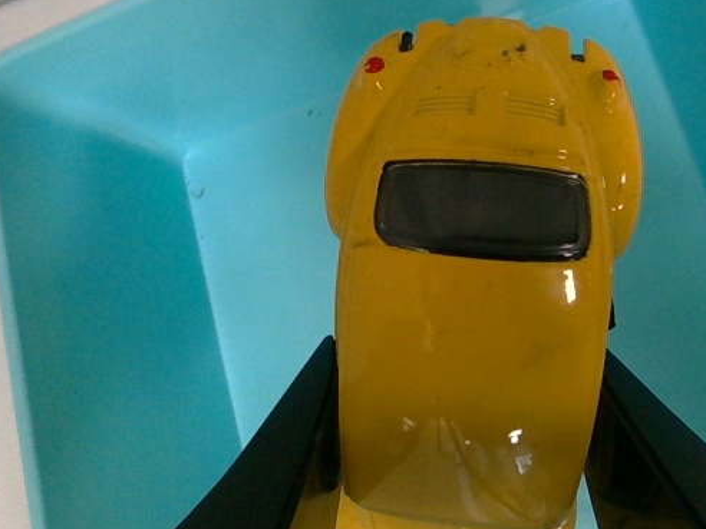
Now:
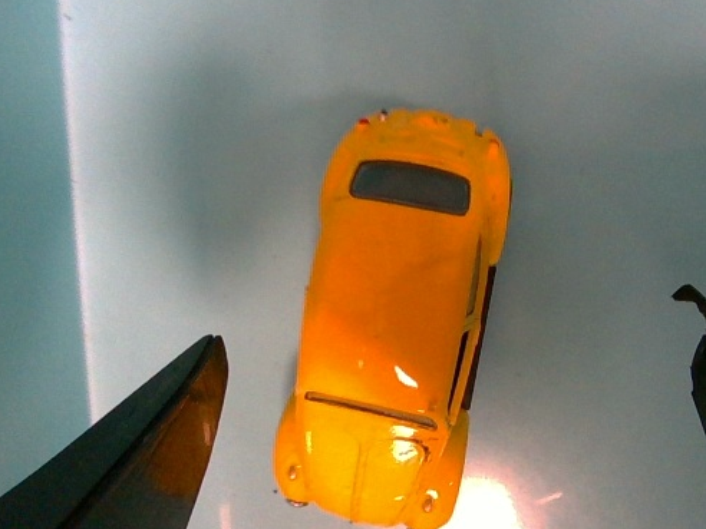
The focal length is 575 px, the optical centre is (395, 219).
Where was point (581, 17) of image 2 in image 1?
hidden
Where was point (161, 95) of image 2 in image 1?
[273, 269]
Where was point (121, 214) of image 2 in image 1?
[262, 345]
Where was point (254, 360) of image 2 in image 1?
hidden
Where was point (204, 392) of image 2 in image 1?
on the gripper
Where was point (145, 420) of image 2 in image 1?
on the gripper
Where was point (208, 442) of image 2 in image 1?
on the gripper
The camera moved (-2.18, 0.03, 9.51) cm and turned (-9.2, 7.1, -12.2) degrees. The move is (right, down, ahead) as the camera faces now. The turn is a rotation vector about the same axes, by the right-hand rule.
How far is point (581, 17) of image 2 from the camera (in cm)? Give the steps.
Match in image 1: hidden, so can't triangulate
Depth ≈ 14.4 cm
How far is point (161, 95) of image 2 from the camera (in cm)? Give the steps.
Match in image 1: (273, 269)
Lens distortion: small
Without the rotation = (273, 269) rotated by (9.2, -7.1, 12.2) degrees = (198, 141)
Shift in y = 141 - 95 = 46 px
Pixels from centre = 141 - 219 = -78 px
Depth = (focal length · move down - pixels from centre · move ahead) / shift = (575 · 0.03 - (-78) · 9.51) / 46 = (17.25 - (-741.78)) / 46 = 759.03 / 46 = 16.5 cm
